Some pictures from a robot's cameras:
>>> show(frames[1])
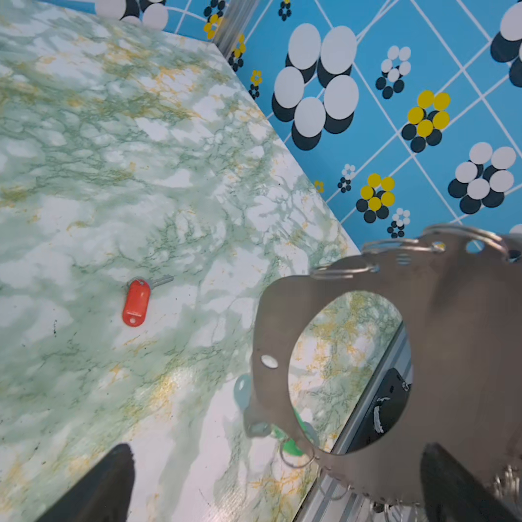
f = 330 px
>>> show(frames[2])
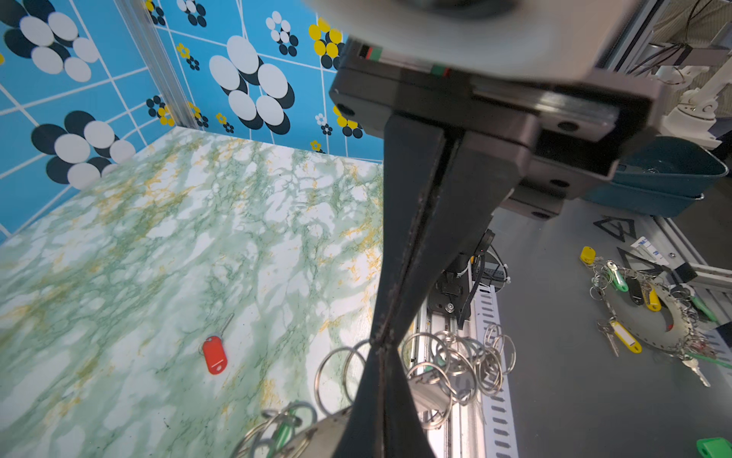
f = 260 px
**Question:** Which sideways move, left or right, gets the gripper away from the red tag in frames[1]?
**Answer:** right

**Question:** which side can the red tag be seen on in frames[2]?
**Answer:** left

